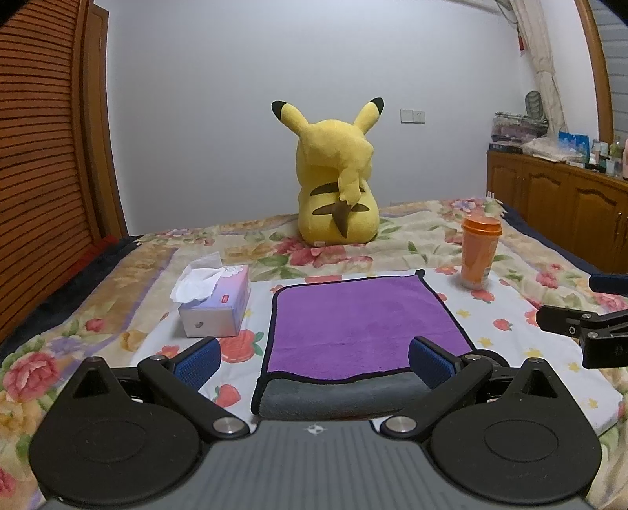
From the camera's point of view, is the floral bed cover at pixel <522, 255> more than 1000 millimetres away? no
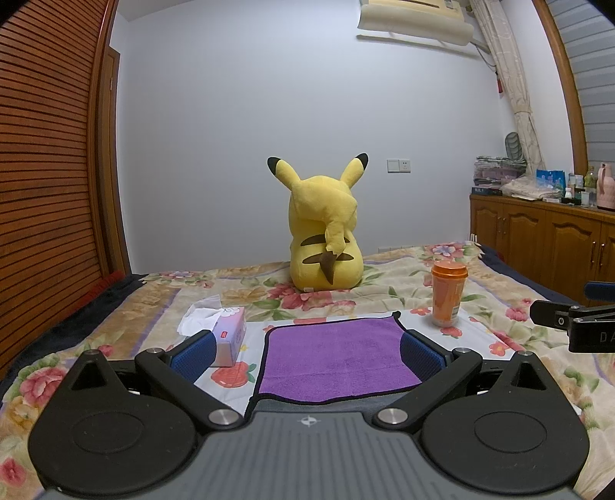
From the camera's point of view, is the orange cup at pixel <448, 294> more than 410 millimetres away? yes
